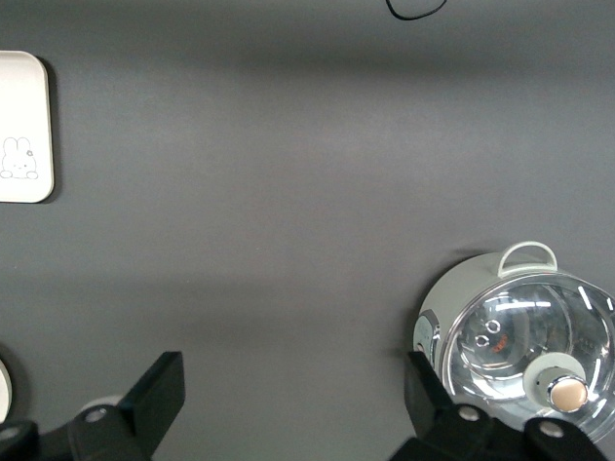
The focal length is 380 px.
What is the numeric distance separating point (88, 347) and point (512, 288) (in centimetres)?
65.4

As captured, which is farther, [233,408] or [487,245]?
[233,408]

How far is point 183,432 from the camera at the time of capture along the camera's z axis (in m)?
0.63

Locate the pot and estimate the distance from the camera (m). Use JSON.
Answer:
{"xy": [523, 337], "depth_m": 0.512}

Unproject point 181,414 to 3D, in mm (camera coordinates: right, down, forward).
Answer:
(-209, 306, 624)

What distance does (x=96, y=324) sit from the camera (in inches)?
24.01

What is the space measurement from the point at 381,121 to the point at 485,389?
42.2 centimetres

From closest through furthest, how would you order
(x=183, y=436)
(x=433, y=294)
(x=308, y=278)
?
(x=433, y=294)
(x=308, y=278)
(x=183, y=436)

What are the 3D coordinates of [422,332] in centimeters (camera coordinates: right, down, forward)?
(16.2, 14.4, 52.8)

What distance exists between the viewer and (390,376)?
597 millimetres

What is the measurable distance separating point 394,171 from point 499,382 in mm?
344

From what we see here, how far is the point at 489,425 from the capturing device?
3.81 inches

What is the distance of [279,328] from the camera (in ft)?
1.96

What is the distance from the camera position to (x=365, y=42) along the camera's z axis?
21.33 inches

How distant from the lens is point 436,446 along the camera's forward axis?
0.09 m

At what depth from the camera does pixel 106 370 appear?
24.40 inches

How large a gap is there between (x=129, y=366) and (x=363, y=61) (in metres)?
0.60

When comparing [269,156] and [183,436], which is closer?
[269,156]
